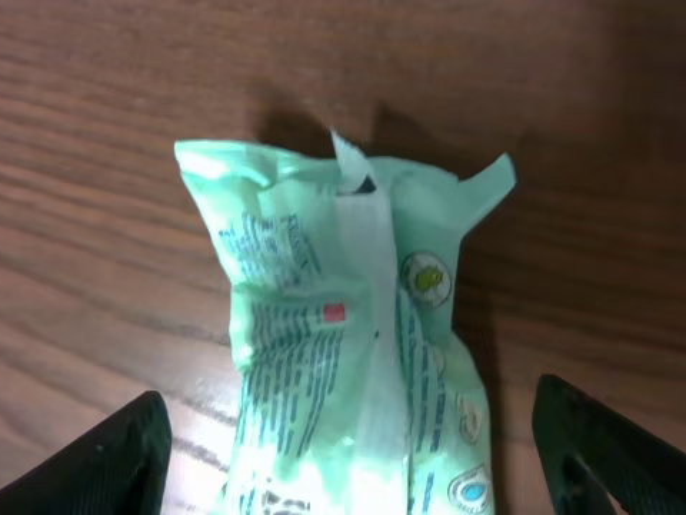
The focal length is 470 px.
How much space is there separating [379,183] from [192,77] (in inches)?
2.98

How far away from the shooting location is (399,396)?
0.344ft

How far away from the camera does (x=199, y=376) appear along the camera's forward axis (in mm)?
145

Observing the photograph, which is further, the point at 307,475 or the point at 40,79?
the point at 40,79

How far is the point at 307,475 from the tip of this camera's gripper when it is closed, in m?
0.021

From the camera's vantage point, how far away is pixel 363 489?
0.103 m

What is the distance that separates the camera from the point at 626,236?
0.415 feet

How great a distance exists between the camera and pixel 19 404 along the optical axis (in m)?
0.155

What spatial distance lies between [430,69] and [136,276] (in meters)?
0.110

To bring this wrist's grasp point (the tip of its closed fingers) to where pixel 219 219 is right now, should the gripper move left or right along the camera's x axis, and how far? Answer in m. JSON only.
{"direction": "left", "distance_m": 0.030}

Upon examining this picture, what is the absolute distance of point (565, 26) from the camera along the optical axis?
0.127 m

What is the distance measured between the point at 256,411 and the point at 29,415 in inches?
3.74

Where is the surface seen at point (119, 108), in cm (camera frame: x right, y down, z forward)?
(-7.1, -4.8, 14.6)

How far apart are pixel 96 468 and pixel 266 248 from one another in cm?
5.9

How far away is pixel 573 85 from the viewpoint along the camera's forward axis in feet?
0.417

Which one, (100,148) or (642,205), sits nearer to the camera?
(642,205)

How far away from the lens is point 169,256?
0.477 feet

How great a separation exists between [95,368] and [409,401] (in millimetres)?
106

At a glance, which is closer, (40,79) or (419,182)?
(419,182)

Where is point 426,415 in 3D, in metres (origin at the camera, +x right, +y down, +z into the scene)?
(0.019, 0.036, 0.107)

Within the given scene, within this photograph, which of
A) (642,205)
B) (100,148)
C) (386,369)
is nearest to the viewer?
(386,369)

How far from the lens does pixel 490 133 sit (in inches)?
5.14

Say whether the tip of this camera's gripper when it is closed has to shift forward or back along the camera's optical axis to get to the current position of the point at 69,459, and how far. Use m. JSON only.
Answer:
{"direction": "back", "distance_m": 0.027}

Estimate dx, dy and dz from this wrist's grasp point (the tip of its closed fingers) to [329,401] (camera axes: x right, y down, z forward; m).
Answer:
(-0.002, -0.001, 0.013)

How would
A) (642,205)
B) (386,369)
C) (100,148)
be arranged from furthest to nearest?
(100,148) > (642,205) > (386,369)

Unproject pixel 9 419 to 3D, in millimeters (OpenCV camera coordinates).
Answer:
(-113, 55, 156)

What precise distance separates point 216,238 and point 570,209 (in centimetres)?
9.6
